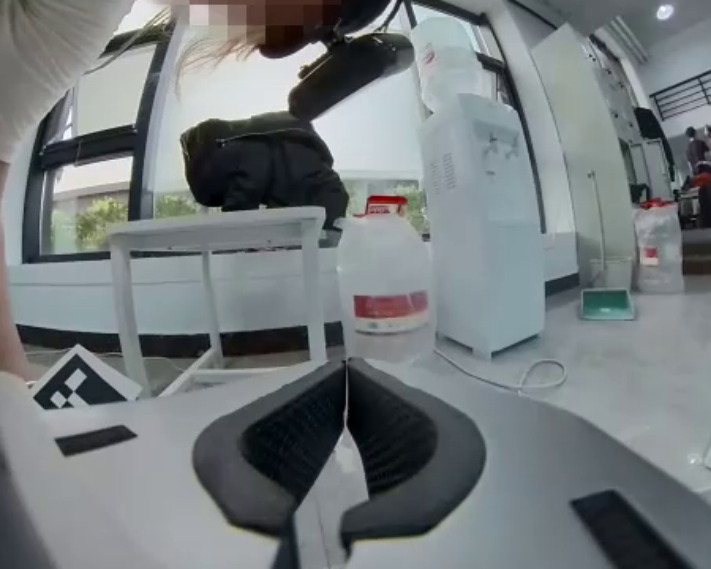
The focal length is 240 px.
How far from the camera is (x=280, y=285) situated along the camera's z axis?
881 mm

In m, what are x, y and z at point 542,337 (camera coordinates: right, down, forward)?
(0.681, 0.218, 0.766)

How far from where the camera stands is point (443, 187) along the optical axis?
2.503 feet

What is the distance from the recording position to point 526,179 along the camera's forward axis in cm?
67.8

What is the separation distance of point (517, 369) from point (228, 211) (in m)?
0.901

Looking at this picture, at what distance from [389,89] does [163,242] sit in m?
1.601

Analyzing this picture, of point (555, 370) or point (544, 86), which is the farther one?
point (544, 86)

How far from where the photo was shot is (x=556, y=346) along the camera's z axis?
66.9 centimetres

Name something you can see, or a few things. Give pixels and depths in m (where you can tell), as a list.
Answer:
- dispenser (487, 222): 0.644 m
- water bottle (384, 275)

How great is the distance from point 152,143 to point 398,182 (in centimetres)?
144.2

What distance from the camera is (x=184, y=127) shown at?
0.963 meters

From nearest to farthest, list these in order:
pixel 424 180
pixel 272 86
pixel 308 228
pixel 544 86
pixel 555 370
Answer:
pixel 308 228
pixel 555 370
pixel 424 180
pixel 272 86
pixel 544 86

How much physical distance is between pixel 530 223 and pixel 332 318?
0.791 meters

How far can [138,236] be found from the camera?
0.313 m

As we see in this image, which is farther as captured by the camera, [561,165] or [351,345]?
[561,165]

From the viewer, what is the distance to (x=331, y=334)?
37.13 inches

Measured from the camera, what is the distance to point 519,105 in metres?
1.478

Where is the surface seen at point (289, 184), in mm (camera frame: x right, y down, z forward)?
(-179, -267, 594)
